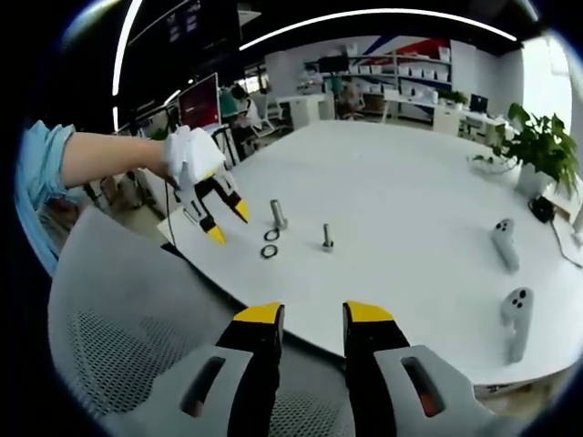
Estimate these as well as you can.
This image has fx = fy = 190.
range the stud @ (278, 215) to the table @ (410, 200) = 12.5 inches
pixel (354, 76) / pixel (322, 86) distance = 41.7 inches
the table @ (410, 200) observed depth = 16.7 inches
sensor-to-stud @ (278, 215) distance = 15.5 inches
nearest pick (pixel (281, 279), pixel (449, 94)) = pixel (281, 279)
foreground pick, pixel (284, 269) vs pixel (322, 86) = pixel (284, 269)
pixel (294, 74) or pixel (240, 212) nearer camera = pixel (240, 212)
